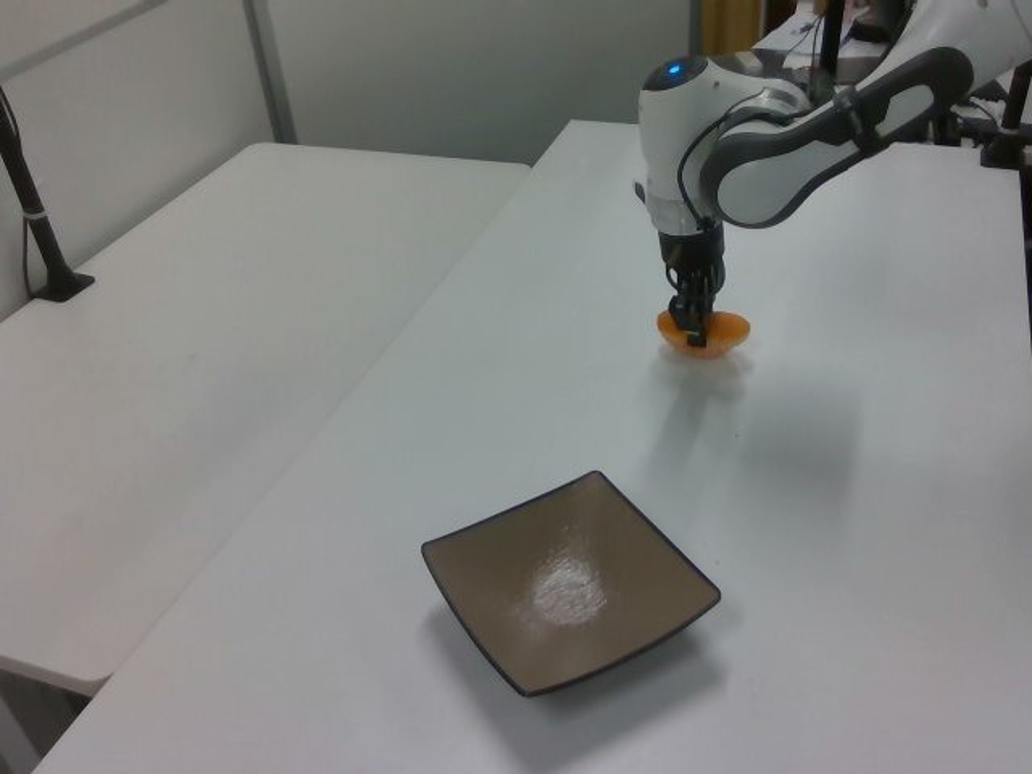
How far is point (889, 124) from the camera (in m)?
0.90
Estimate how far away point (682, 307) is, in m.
1.15
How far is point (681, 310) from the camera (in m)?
1.16
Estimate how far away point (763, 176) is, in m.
0.94
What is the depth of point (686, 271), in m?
1.15
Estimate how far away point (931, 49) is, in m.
0.86
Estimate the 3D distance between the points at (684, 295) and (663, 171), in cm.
16.1
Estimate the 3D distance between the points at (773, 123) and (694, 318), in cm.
27.3
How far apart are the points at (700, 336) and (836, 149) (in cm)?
35.5
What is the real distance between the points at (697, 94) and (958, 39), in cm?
24.8
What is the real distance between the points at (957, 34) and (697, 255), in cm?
36.2
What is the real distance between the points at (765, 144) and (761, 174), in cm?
2.9
